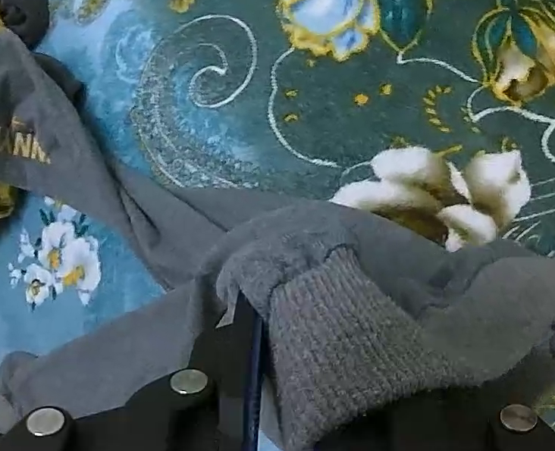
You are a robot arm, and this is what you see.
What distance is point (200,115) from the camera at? Approximately 14.8 inches
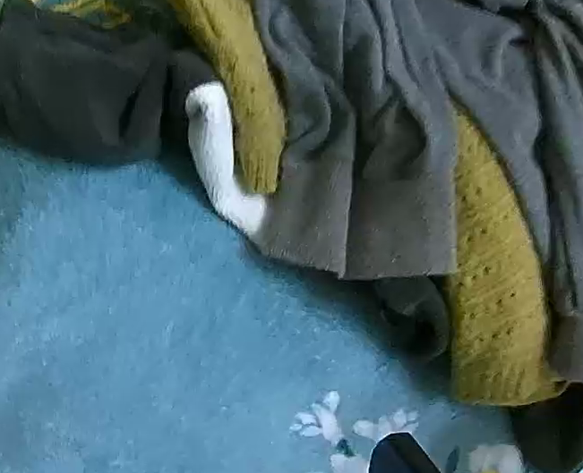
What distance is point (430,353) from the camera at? Approximately 12.0 inches
